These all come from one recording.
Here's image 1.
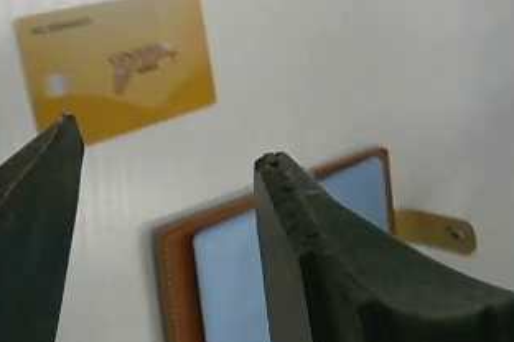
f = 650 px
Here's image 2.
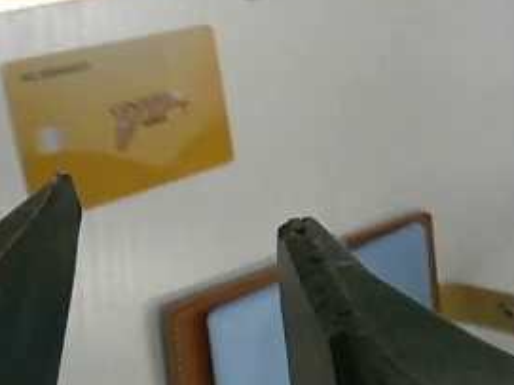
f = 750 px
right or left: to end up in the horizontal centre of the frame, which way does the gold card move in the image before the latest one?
right
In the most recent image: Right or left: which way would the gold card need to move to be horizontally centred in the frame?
right
